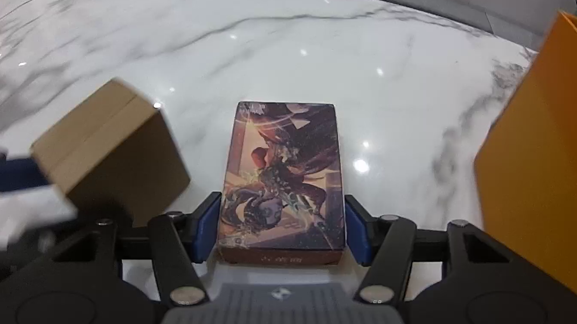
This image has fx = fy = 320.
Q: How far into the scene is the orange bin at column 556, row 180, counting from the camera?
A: around 3.7in
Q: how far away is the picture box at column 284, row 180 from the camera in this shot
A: around 5.4in
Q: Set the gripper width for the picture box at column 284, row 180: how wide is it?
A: around 2.0in
